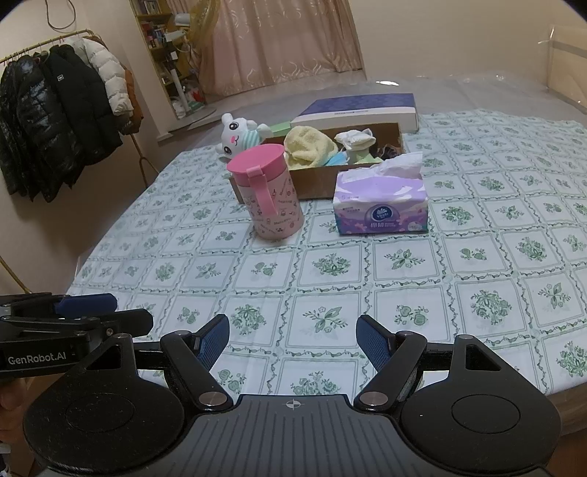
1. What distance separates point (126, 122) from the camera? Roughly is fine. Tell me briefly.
The depth of point (126, 122) is 1.09 m.
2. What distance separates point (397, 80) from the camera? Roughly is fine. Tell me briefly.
The depth of point (397, 80) is 1.15 m.
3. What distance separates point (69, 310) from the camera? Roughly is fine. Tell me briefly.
The depth of point (69, 310) is 0.17 m.
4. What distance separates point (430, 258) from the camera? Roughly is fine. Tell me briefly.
The depth of point (430, 258) is 0.33 m.
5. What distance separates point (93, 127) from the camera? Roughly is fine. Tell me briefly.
The depth of point (93, 127) is 0.89 m.
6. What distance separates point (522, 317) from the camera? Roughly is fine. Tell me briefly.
The depth of point (522, 317) is 0.23 m.
